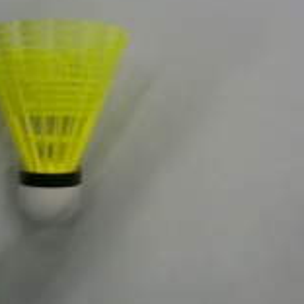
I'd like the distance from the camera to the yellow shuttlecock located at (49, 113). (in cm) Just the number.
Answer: 15.8
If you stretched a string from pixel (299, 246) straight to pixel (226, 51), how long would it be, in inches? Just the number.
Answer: 4.0
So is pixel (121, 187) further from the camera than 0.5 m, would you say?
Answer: no
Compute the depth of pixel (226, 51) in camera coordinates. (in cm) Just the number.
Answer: 22.6
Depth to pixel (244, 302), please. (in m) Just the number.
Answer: 0.205
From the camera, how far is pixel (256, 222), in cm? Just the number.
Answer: 21.3
